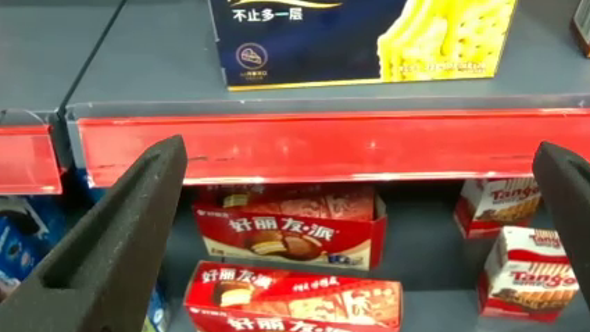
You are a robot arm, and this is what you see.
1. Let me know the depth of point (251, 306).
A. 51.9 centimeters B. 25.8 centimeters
A
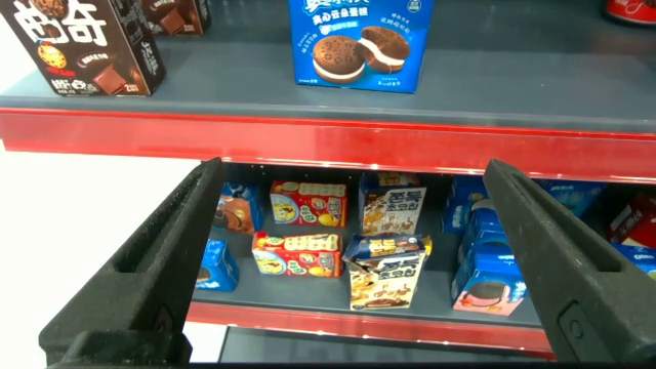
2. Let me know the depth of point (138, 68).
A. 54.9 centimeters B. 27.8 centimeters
B
